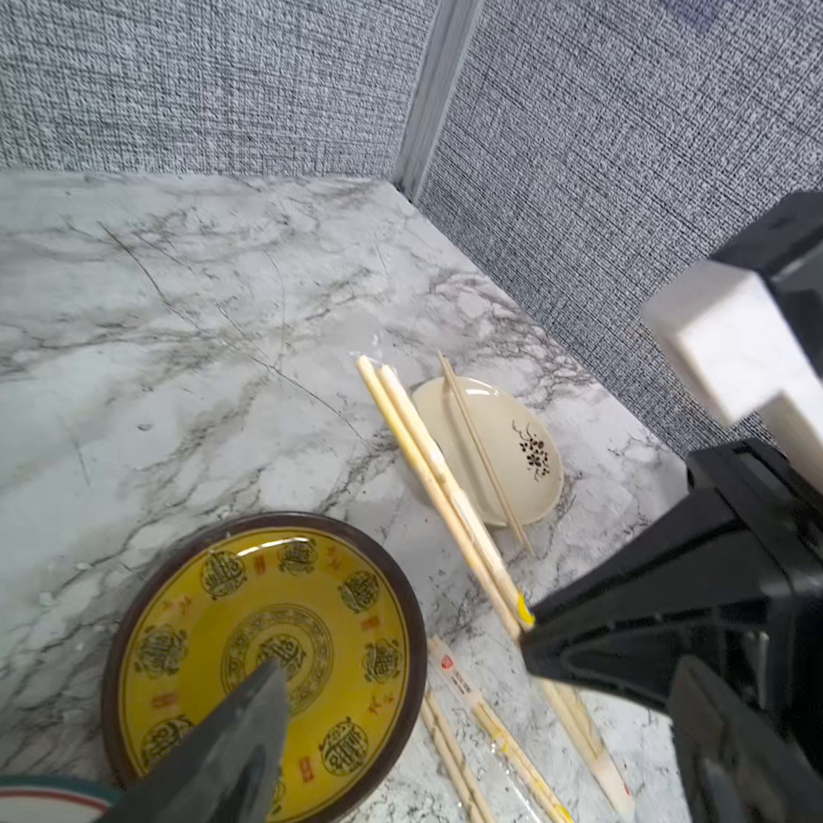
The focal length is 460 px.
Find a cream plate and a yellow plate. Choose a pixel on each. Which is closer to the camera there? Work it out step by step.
Cream plate: at (513, 433), depth ≈ 43.0 cm
Yellow plate: at (284, 587), depth ≈ 25.9 cm
Comparison: 25.9 < 43.0
Closer: yellow plate
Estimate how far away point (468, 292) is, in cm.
56.5
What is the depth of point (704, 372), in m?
0.095
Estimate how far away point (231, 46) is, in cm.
46.0
